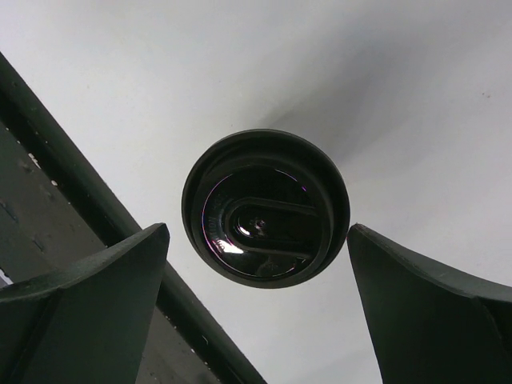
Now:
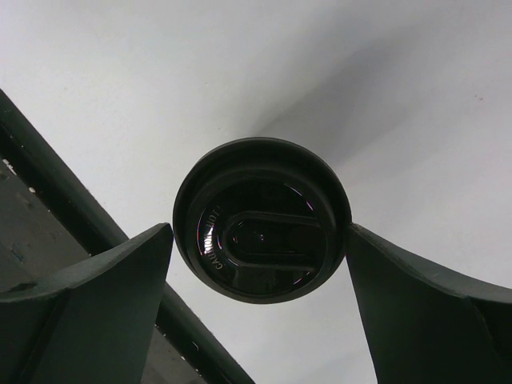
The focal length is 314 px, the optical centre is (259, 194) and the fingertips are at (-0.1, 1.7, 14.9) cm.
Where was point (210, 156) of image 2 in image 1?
[219, 144]
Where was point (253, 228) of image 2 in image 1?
[254, 213]
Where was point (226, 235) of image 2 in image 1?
[229, 219]
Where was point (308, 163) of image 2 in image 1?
[309, 155]
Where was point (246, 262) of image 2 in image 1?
[247, 246]
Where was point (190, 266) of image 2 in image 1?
[196, 248]
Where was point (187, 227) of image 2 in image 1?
[193, 211]
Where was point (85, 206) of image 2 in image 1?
[102, 200]
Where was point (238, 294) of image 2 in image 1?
[238, 277]
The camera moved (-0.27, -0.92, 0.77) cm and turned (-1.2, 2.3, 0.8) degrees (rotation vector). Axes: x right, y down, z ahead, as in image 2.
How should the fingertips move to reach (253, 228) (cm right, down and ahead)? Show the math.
Same point in image 1: (254, 213)
Lens distortion: small
Without the rotation = (254, 213) rotated by (1.2, -2.3, -0.8) degrees = (242, 207)
Disparity in y = 207 - 228 = -21 px
Pixels from centre = 207 - 194 = 13 px
Depth = (focal length * move down - pixels from centre * move ahead) / disparity = (314 * (-0.92) - 13 * 0.77) / (-21) = (-288.88 - 10.01) / (-21) = -298.89 / (-21) = 14.2 cm
Right of the camera = (x - centre x) * depth / focal length = (253 - 259) * 14.2 / 314 = -0.3 cm
Down from the camera = (y - centre y) * depth / focal length = (228 - 194) * 14.2 / 314 = 1.5 cm
Offset = (right, down, depth) - fingertips = (-0.3, 1.5, 14.2) - (-0.1, 1.7, 14.9) = (-0.2, -0.2, -0.7) cm
Would closing now pinch that exact spot? yes
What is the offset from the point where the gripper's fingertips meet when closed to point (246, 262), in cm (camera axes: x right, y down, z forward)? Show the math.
Same point in image 1: (247, 246)
Lens distortion: small
Without the rotation = (247, 246) rotated by (1.2, -2.3, -0.8) degrees = (235, 240)
Disparity in y = 240 - 262 = -22 px
Pixels from centre = 240 - 194 = 46 px
Depth = (focal length * move down - pixels from centre * move ahead) / disparity = (314 * (-0.92) - 46 * 0.77) / (-22) = (-288.88 - 35.42) / (-22) = -324.3 / (-22) = 14.7 cm
Right of the camera = (x - centre x) * depth / focal length = (246 - 259) * 14.7 / 314 = -0.6 cm
Down from the camera = (y - centre y) * depth / focal length = (262 - 194) * 14.7 / 314 = 3.2 cm
Offset = (right, down, depth) - fingertips = (-0.6, 3.2, 14.7) - (-0.1, 1.7, 14.9) = (-0.5, 1.5, -0.2) cm
Would closing now pinch that exact spot? yes
